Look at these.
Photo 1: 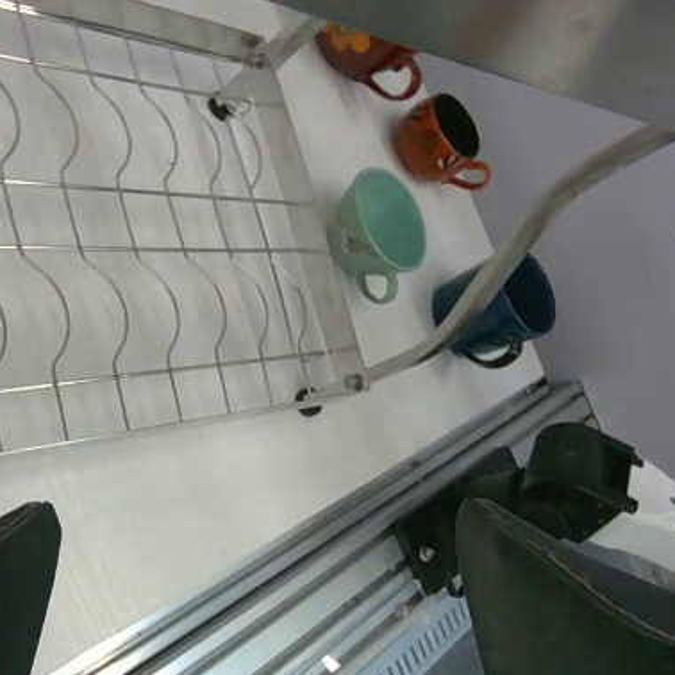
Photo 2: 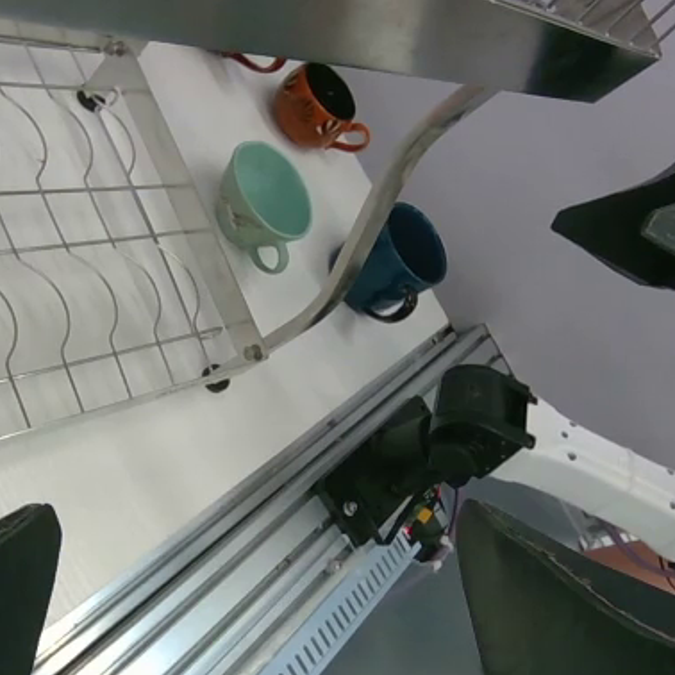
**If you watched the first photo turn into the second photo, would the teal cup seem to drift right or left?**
Left

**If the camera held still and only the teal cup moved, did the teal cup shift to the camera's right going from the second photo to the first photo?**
Yes

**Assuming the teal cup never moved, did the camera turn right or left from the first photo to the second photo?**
Right

